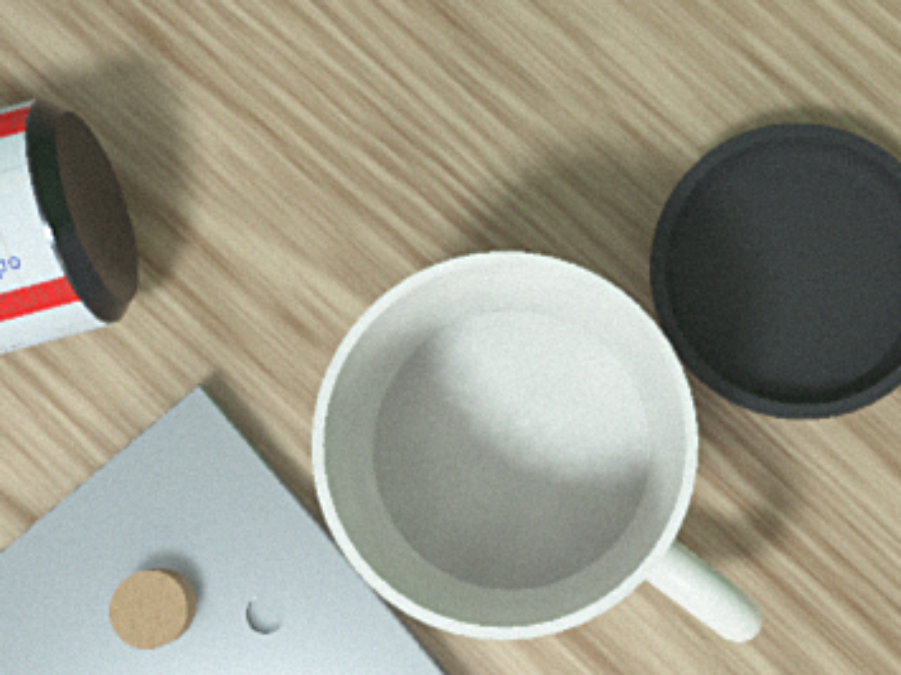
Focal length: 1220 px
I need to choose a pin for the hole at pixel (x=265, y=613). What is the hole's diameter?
1 centimeter.

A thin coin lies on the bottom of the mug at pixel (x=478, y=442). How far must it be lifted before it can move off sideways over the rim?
6 centimeters.

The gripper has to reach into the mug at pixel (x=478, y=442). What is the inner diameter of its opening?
7 centimeters.

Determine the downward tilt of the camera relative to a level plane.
82 degrees.

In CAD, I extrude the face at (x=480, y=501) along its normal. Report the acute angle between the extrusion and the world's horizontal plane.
90 degrees.

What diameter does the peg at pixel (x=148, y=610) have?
2 centimeters.

